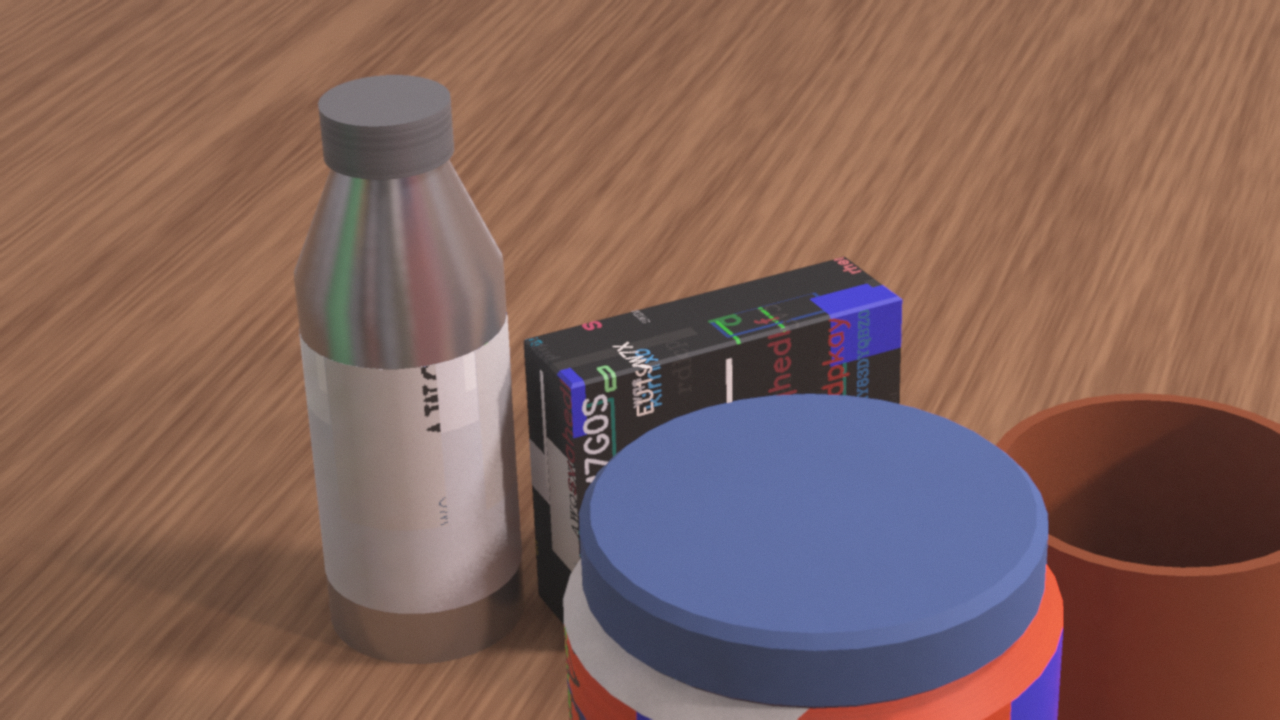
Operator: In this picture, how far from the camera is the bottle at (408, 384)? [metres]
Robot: About 0.561 metres from the camera.
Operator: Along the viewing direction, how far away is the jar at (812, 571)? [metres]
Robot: That's 0.404 metres.
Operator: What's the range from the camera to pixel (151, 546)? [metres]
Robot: Looks like 0.649 metres.
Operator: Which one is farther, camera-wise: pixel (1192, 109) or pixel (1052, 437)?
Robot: The farther one is pixel (1192, 109).
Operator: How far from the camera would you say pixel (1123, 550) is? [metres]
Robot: 0.565 metres, roughly.
